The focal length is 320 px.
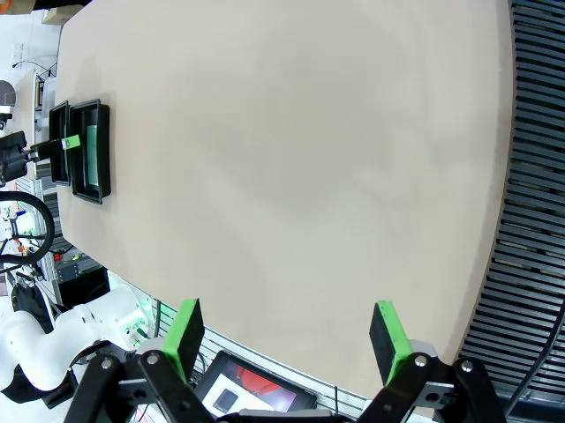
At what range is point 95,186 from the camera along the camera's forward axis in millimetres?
553

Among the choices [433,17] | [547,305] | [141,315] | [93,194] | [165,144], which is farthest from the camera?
[141,315]

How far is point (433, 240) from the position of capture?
0.254 m

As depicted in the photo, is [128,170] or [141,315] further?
[141,315]

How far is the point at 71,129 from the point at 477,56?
0.677m

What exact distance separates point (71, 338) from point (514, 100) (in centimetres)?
92.3

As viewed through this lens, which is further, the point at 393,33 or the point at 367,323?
the point at 367,323

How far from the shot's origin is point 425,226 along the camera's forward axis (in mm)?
256

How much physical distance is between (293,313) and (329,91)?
0.242 metres

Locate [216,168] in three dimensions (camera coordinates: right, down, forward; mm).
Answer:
(-79, -62, 370)

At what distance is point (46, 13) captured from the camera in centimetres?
187.1

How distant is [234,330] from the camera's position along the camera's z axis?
0.414 m

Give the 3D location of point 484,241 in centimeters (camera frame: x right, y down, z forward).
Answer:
(17.1, 1.8, 22.9)

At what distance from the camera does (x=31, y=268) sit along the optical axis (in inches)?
60.72

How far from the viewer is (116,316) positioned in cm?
73.8

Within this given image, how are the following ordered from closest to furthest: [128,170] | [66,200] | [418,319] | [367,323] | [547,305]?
[547,305]
[418,319]
[367,323]
[128,170]
[66,200]

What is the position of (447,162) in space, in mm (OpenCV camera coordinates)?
(137, -48, 235)

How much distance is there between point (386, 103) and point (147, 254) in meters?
0.427

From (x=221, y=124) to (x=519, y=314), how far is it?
1.187 ft

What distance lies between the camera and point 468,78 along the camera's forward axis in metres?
0.208

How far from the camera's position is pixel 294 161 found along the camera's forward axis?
0.312 m

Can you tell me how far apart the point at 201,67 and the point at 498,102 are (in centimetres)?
32.6

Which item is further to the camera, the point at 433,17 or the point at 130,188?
the point at 130,188
